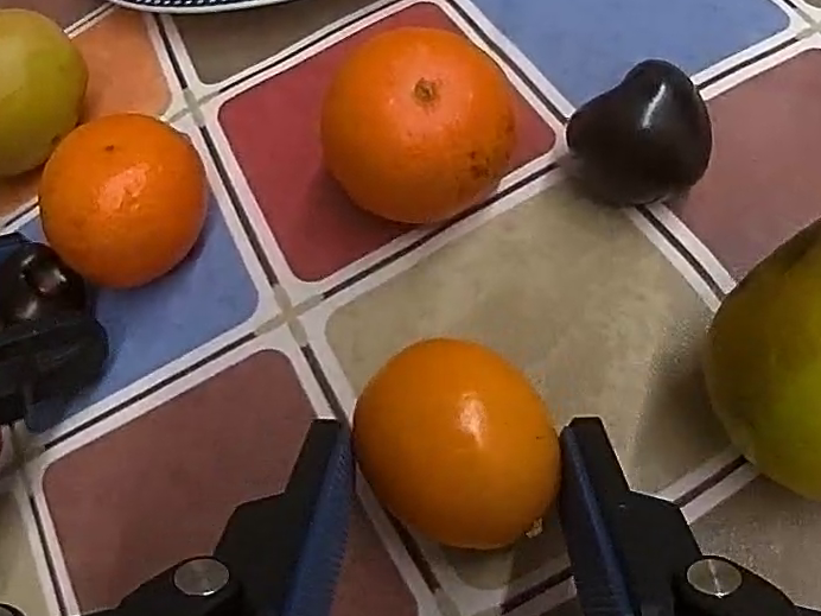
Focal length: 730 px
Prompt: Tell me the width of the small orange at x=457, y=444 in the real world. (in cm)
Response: 3.6 centimeters

